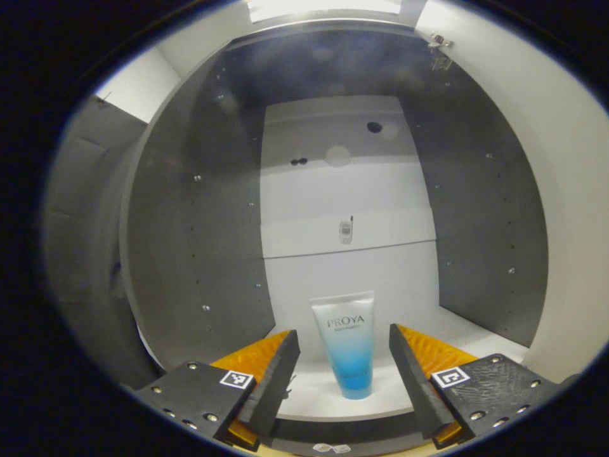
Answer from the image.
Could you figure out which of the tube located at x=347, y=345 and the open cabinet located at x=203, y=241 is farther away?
the open cabinet
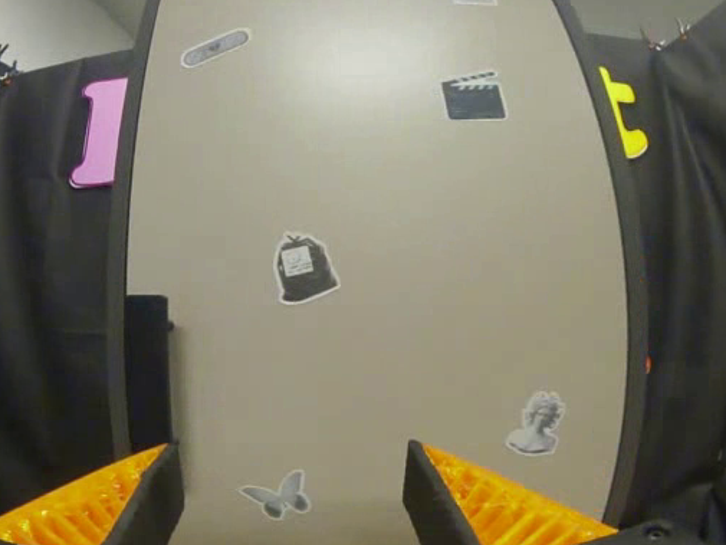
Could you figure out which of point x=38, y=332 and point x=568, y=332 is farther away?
point x=38, y=332
